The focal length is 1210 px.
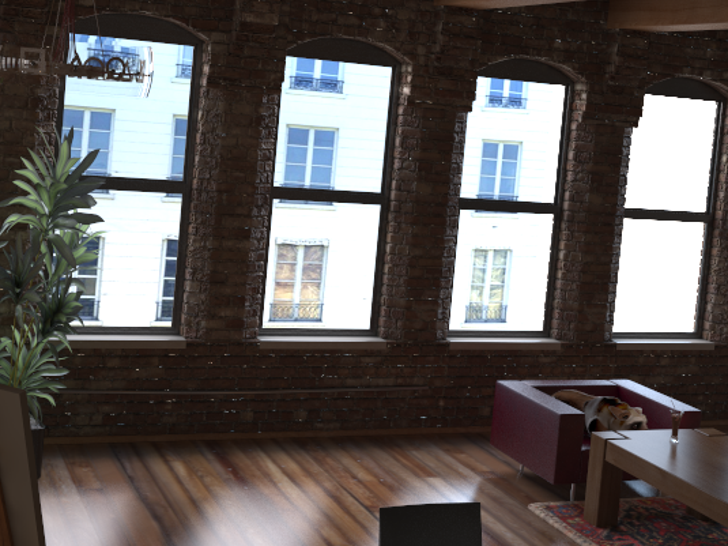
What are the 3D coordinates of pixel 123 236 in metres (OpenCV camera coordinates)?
(-1.61, -0.25, 8.17)

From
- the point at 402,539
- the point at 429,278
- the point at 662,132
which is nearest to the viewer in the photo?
the point at 402,539

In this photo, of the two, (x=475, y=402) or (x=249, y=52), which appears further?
(x=475, y=402)

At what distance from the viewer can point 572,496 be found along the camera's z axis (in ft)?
25.2

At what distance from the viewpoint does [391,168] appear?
8776 mm

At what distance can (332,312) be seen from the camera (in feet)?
28.9

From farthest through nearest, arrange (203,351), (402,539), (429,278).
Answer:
(429,278), (203,351), (402,539)

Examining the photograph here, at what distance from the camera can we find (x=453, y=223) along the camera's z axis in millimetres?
8921

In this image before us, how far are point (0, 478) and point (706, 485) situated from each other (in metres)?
4.17

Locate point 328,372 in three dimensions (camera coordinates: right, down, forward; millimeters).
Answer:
(-248, 700, 8687)

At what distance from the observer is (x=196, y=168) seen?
820 cm

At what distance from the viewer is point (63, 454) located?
25.8ft

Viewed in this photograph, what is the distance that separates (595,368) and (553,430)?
6.87 ft

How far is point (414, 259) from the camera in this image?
8789mm

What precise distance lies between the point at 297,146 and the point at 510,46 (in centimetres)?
175

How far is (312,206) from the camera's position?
28.3 ft

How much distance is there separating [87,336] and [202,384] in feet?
2.74

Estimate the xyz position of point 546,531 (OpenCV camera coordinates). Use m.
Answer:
(1.06, 1.50, 7.13)

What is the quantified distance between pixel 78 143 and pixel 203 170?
834 mm

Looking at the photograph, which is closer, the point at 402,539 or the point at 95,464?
the point at 402,539

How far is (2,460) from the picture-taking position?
327 centimetres

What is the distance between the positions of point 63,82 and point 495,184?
4.52 m

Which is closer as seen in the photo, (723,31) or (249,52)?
(249,52)
